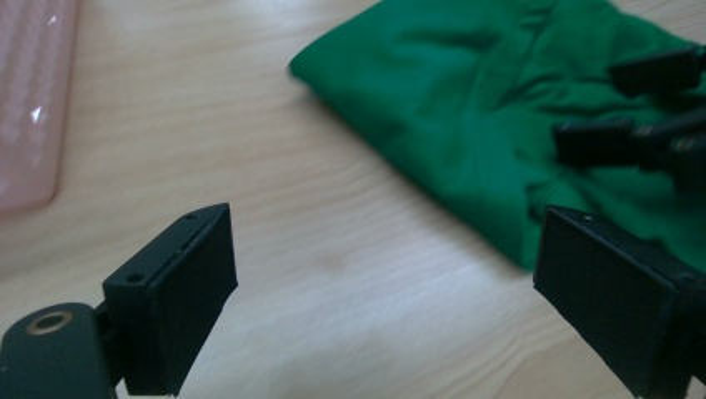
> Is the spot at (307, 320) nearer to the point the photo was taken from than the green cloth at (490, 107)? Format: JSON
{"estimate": true}
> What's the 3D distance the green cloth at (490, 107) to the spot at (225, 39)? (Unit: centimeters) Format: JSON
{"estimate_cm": 20.1}
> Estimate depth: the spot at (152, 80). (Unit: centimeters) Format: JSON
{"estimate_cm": 24.6}
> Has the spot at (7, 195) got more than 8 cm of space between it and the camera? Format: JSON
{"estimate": true}
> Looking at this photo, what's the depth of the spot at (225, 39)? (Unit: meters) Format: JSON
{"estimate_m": 0.276}
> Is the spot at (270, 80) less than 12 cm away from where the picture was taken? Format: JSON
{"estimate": false}
